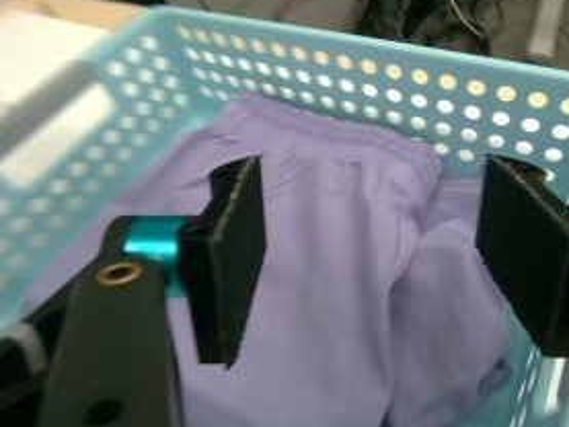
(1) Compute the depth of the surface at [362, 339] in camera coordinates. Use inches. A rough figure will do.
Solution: about 8 in
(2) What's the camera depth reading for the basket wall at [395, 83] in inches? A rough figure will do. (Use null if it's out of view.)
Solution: about 10 in
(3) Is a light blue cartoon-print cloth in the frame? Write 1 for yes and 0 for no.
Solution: 0
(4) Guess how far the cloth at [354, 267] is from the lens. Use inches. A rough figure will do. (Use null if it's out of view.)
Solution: about 8 in
